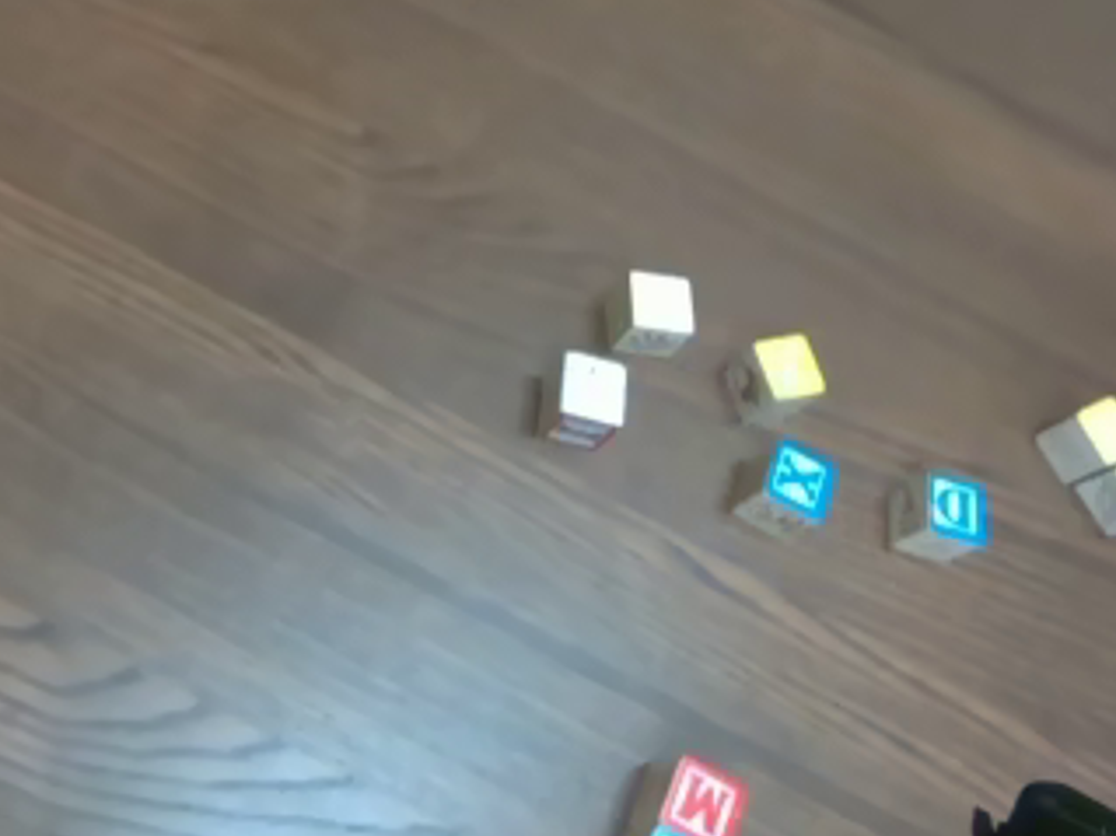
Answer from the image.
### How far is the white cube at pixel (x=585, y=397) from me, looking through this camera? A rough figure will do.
50 cm.

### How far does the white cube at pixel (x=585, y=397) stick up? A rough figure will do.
3 cm.

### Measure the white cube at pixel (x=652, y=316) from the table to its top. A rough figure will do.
3 cm.

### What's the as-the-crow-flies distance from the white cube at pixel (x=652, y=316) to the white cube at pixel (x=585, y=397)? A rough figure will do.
6 cm.

